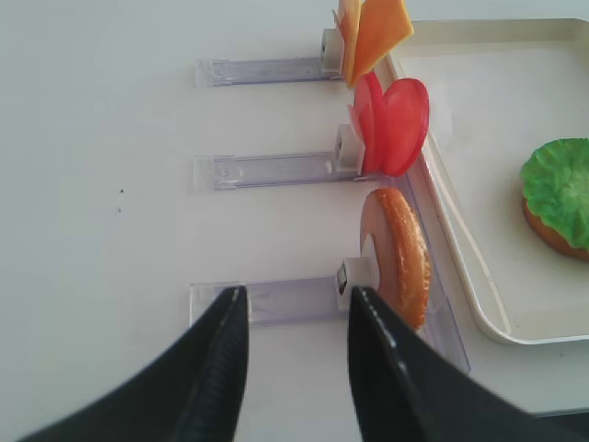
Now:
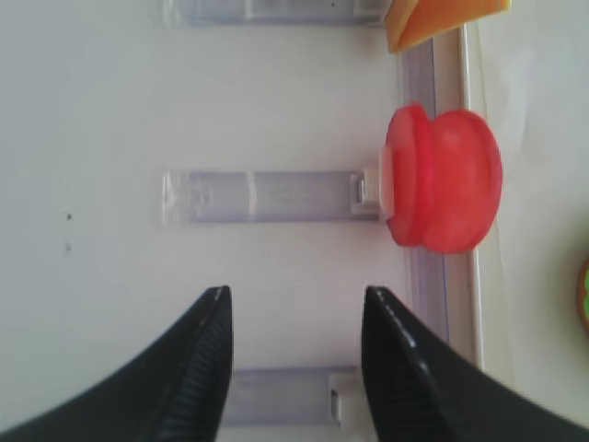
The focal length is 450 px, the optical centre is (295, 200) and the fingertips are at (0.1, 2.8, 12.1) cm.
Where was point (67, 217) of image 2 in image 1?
[120, 192]
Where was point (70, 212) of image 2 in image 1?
[122, 188]
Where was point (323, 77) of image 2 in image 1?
[305, 107]
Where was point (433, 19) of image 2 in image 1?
[370, 55]
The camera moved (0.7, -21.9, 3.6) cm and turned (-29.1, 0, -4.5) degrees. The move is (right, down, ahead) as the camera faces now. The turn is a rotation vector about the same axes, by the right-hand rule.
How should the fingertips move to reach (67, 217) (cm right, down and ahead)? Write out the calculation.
Match in image 1: (120, 192)
Lens distortion: small
With the camera's turn undone = (120, 192) rotated by (29.1, 0, 4.5) degrees = (102, -78)
Disparity in y = -78 - 217 = -295 px
Pixels from centre = -78 - 200 = -278 px
Depth = (focal length * move down - pixels from centre * move ahead) / disparity = (450 * (-21.9) - (-278) * 3.6) / (-295) = (-9855 - (-1000.8)) / (-295) = -8854.2 / (-295) = 30.0 cm
Right of the camera = (x - centre x) * depth / focal length = (67 - 295) * 30.0 / 450 = -15.2 cm
Down from the camera = (y - centre y) * depth / focal length = (217 - 200) * 30.0 / 450 = 1.1 cm
Offset = (right, down, depth) - fingertips = (-15.2, 1.1, 30.0) - (0.1, 2.8, 12.1) = (-15.3, -1.7, 17.9) cm
Is that point where the fingertips would close? no
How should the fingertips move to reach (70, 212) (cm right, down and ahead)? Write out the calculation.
Match in image 1: (122, 188)
Lens distortion: small
With the camera's turn undone = (122, 188) rotated by (29.1, 0, 4.5) degrees = (104, -84)
Disparity in y = -84 - 212 = -296 px
Pixels from centre = -84 - 200 = -284 px
Depth = (focal length * move down - pixels from centre * move ahead) / disparity = (450 * (-21.9) - (-284) * 3.6) / (-296) = (-9855 - (-1022.4)) / (-296) = -8832.6 / (-296) = 29.8 cm
Right of the camera: about -14.8 cm
Down from the camera: about 0.7 cm
Offset = (right, down, depth) - fingertips = (-14.8, 0.7, 29.8) - (0.1, 2.8, 12.1) = (-14.9, -2.1, 17.7) cm
Is that point where the fingertips would close? no
